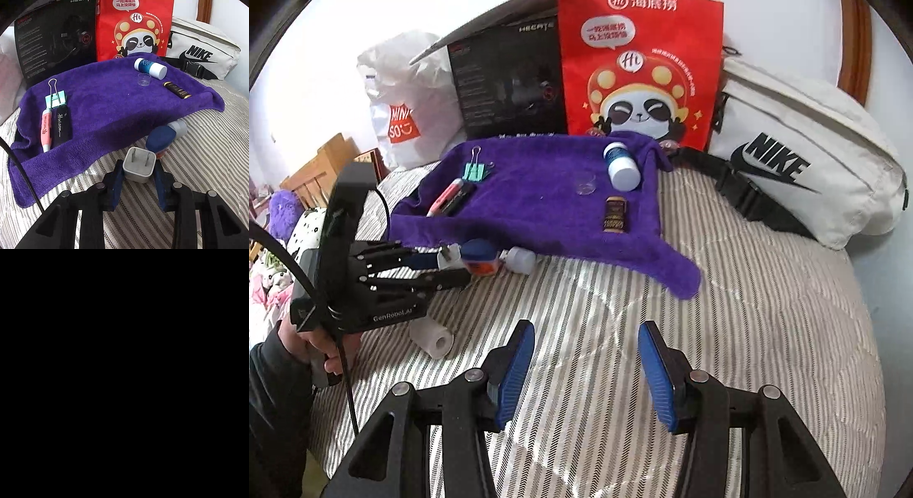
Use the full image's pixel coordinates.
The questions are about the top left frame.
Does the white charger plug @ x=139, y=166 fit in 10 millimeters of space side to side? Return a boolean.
False
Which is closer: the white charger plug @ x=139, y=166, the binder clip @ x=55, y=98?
The white charger plug
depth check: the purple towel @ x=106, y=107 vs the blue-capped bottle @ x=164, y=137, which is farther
The purple towel
